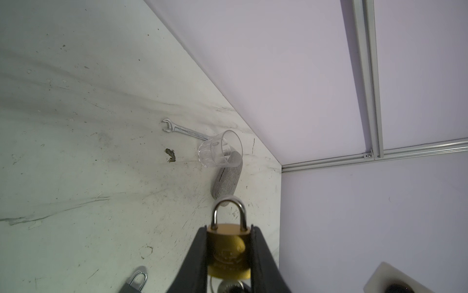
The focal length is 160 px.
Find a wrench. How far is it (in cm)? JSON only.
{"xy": [174, 127], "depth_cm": 37.8}
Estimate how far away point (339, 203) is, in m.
0.668
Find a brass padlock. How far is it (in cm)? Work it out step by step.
Position in the image: (228, 241)
Opposite edges: (207, 237), (249, 237)
Size in the image = 249 - 207 = 42 px
Actual size: about 2.2 cm
Distance = focal length * actual size / size in the image = 160 * 2.2 / 42 = 8.4 cm
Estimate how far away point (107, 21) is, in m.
0.310
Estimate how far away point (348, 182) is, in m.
0.683
